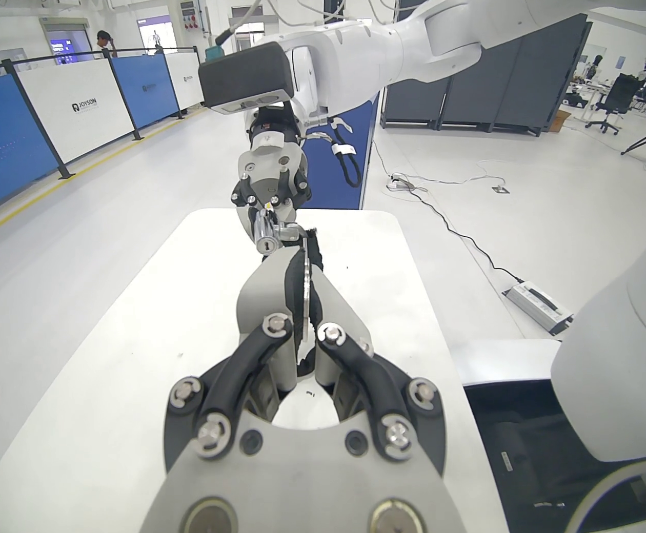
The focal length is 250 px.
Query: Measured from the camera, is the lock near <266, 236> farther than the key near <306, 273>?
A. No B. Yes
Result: B.
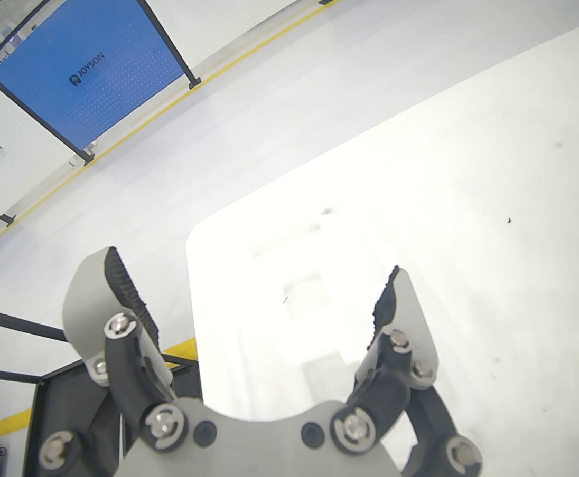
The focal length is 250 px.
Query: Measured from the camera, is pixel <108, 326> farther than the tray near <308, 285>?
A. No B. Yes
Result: A.
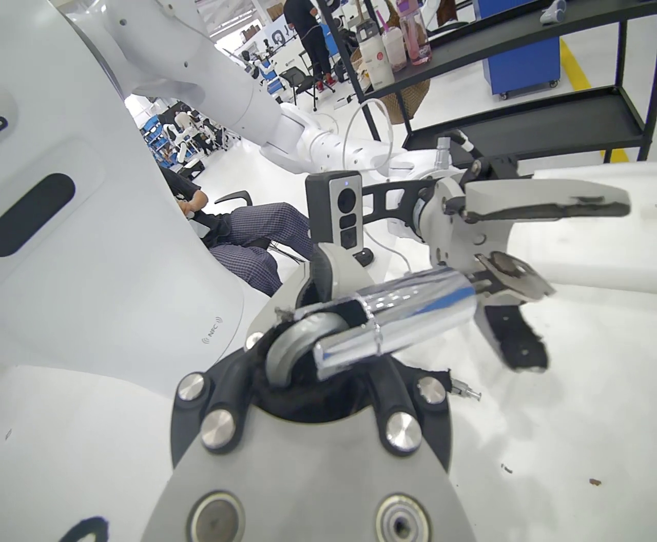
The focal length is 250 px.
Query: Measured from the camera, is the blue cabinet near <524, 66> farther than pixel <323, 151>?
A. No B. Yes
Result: B.
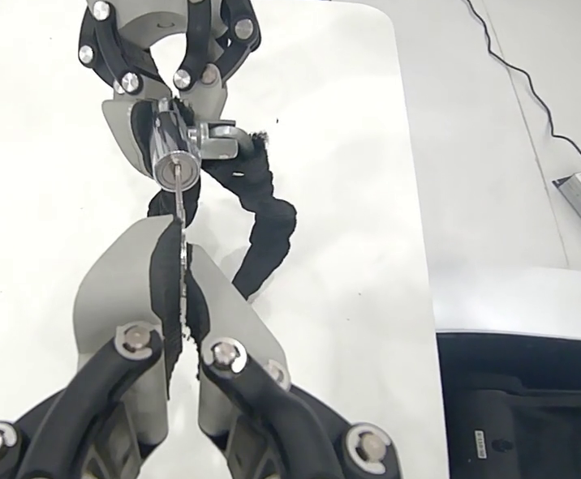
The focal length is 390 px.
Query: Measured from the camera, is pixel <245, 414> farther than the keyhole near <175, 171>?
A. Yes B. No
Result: B.
